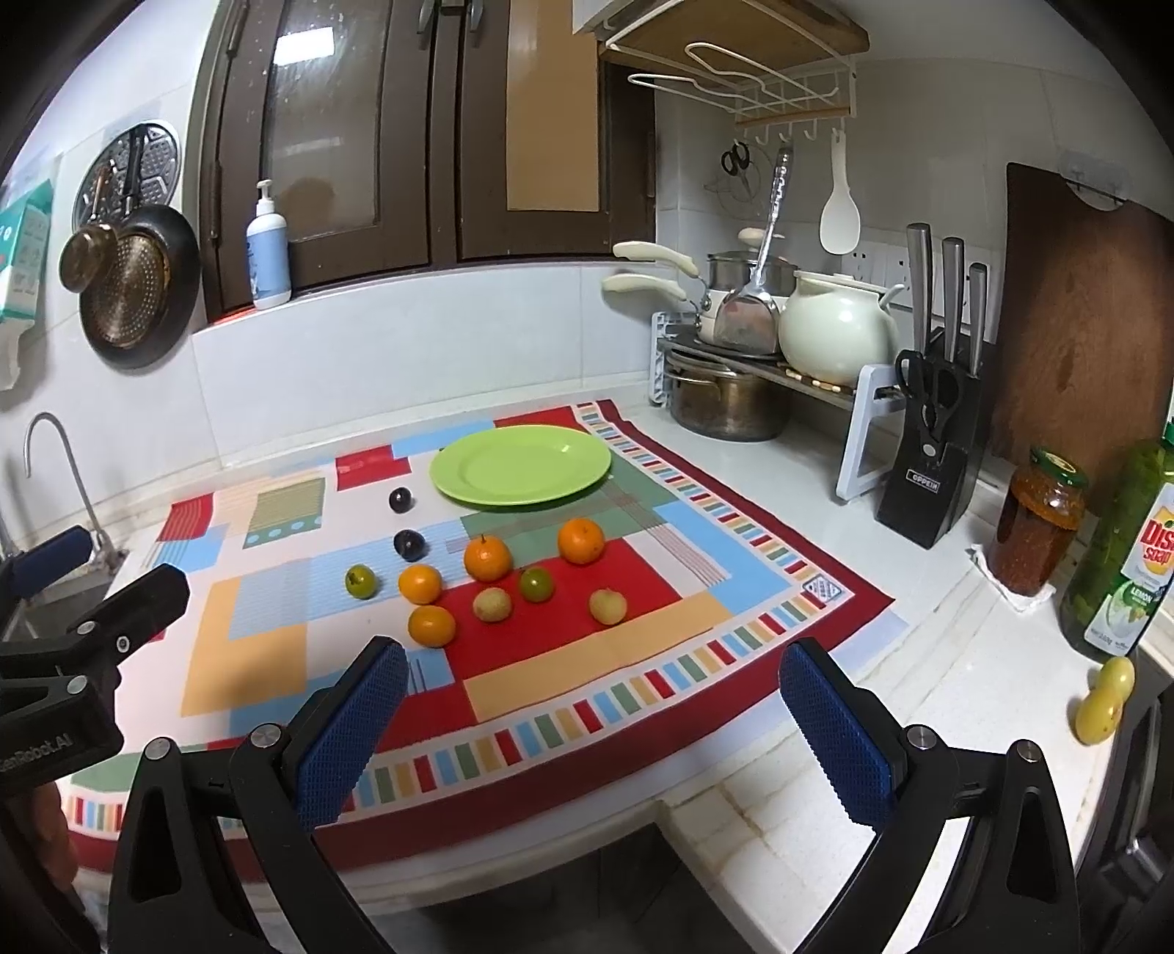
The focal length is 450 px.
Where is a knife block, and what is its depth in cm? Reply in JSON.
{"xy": [927, 492], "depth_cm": 39.0}
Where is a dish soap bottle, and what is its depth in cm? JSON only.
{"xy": [266, 230], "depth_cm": 38.9}
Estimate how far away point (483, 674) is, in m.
0.288
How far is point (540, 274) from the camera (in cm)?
60.5
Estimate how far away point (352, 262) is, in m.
0.523
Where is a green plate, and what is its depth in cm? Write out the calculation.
Position in the image: (519, 465)
Edges: (431, 465), (609, 465)
Apparent span = 609 - 431 = 178 px
True span ≈ 22.0 cm
Depth = focal length × true span / apparent span = 450 × 22.0 / 178 = 55.6 cm
